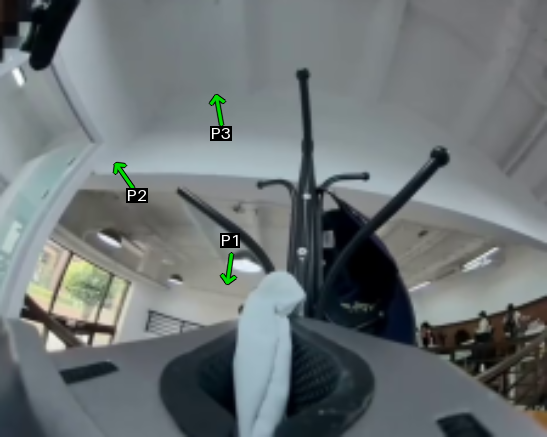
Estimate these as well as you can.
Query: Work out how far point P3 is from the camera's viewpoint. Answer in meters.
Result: Roughly 1.98 m from the viewpoint.
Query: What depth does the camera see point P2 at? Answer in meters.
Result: Depth: 1.29 m.
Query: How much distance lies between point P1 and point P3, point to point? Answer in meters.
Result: ~6.25 m
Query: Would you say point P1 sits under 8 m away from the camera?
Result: yes
